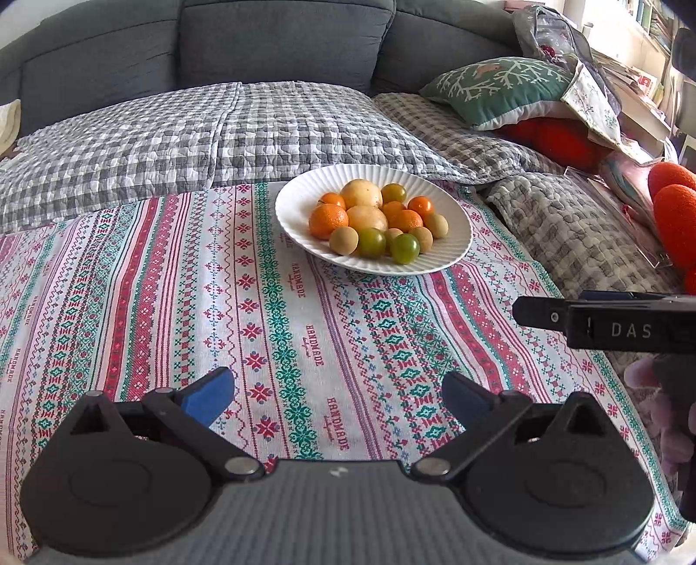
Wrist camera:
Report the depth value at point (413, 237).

287 millimeters

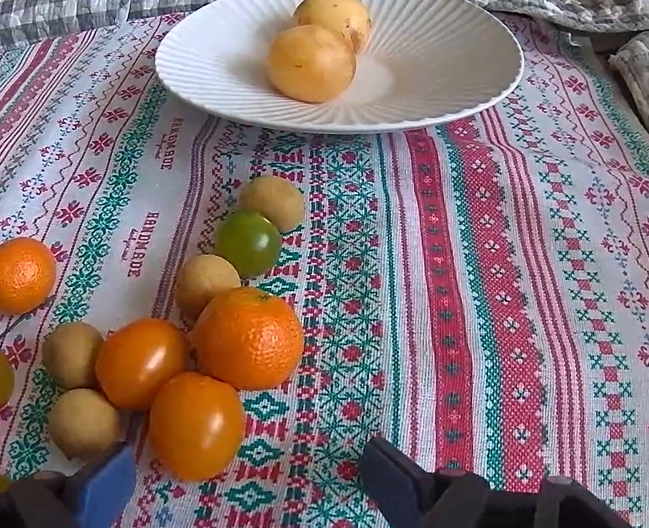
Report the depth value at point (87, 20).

374 millimeters

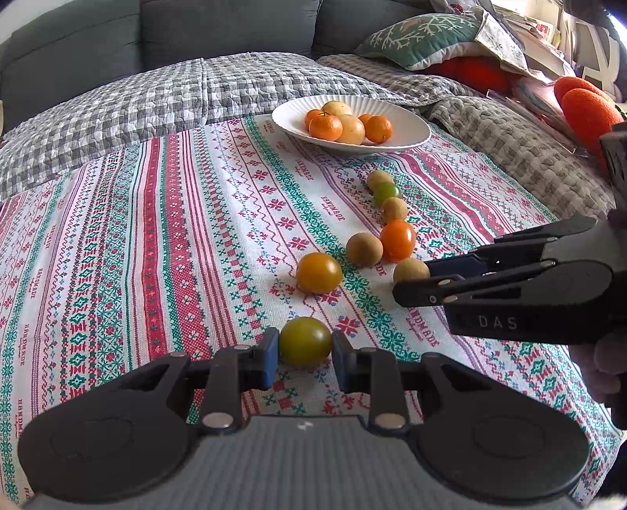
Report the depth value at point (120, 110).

351 millimeters

